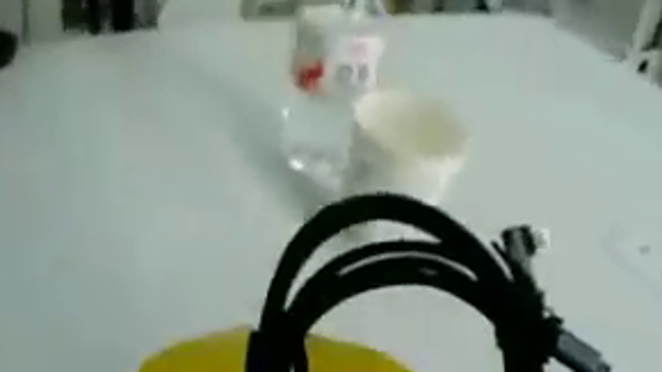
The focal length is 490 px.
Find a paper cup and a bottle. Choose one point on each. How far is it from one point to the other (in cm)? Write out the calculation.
Paper cup: at (407, 133), depth ≈ 28.1 cm
Bottle: at (341, 17), depth ≈ 28.7 cm
Offset across the image ≈ 8.0 cm
Depth offset = 28.7 − 28.1 = 0.6 cm
Distance = √(offset across the image² + depth offset²) = √(8.0² + 0.6²) = 8.0 cm
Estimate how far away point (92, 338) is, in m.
0.206
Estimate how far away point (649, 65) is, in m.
1.708
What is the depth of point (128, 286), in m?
0.238
